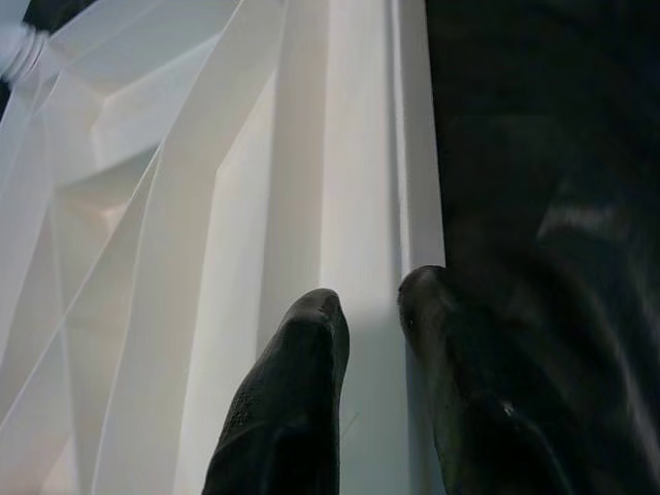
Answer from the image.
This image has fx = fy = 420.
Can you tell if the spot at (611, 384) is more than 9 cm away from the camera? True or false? true
